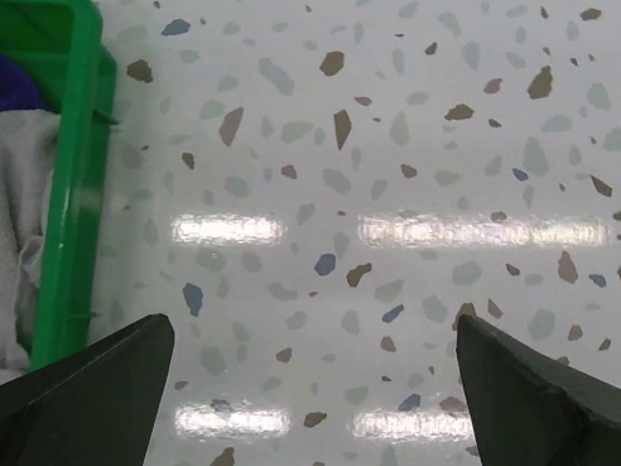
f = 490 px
In camera coordinates, point [124, 71] has a depth of 14 inches.
Measured point to point, point [492, 159] and point [288, 363] are 7 inches apart.
In camera coordinates, point [590, 360] has a depth of 12 inches.
